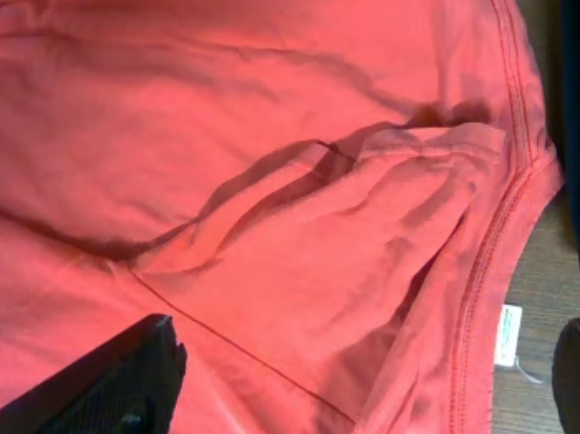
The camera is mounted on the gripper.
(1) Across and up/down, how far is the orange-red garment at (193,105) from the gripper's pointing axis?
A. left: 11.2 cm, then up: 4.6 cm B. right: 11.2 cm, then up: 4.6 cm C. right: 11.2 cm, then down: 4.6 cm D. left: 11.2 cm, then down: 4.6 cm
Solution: D.
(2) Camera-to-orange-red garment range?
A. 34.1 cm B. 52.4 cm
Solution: A.
